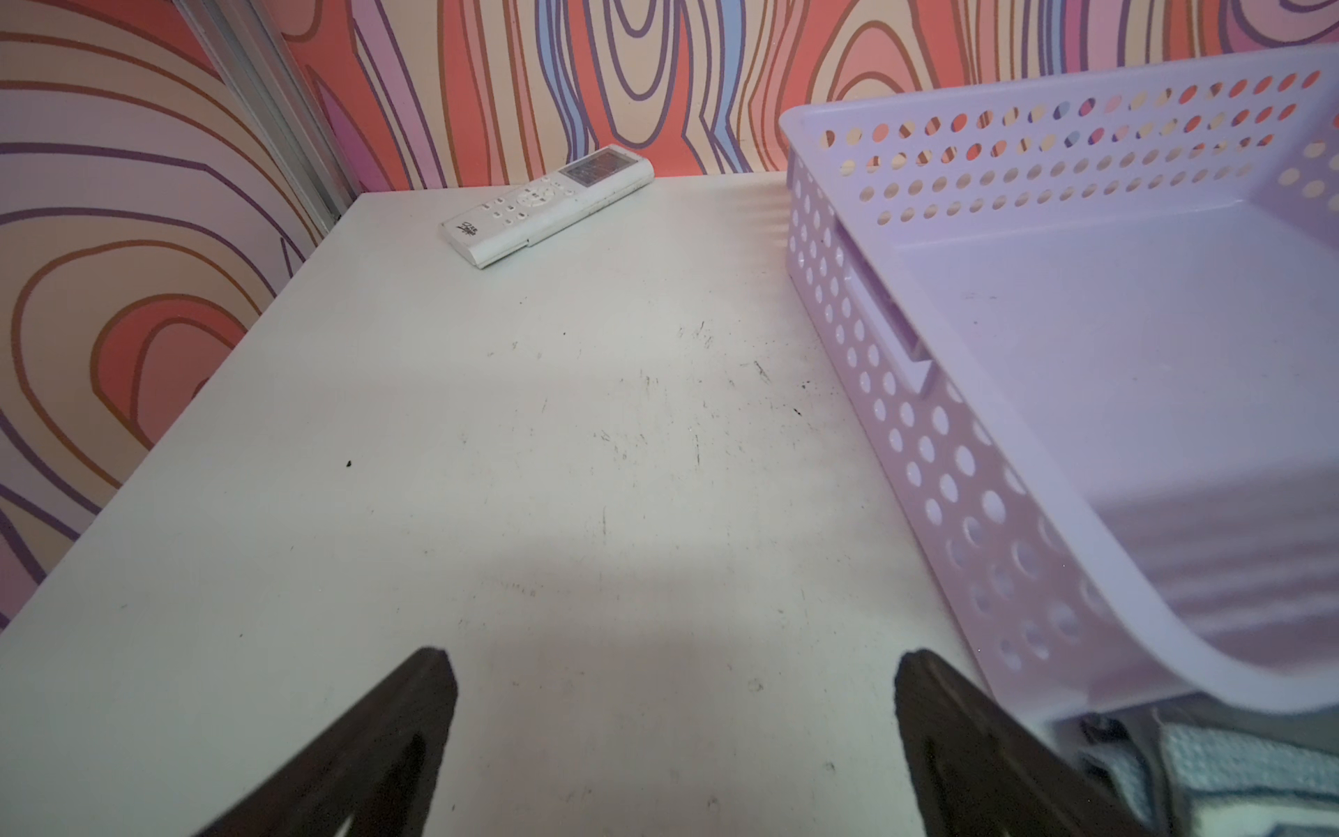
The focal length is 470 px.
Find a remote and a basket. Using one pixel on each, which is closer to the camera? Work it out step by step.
Remote: at (547, 202), depth ≈ 33.3 cm
Basket: at (1088, 303), depth ≈ 25.7 cm
Comparison: 25.7 < 33.3
Closer to the camera: basket
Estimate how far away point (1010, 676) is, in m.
0.134
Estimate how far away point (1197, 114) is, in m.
0.263
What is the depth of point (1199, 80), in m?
0.251
